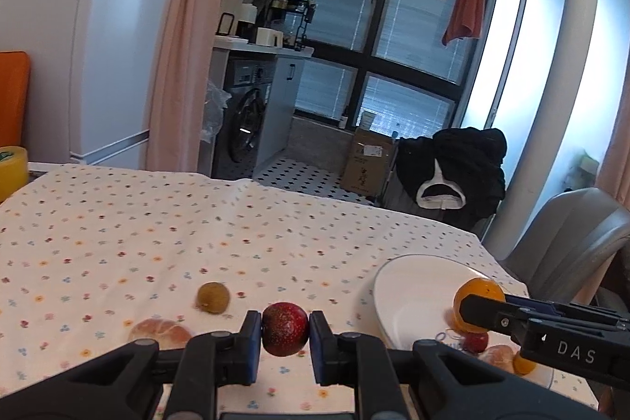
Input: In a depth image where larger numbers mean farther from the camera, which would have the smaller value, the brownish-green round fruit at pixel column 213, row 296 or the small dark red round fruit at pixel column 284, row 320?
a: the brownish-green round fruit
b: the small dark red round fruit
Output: b: the small dark red round fruit
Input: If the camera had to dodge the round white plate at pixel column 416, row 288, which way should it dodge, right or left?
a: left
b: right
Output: a: left
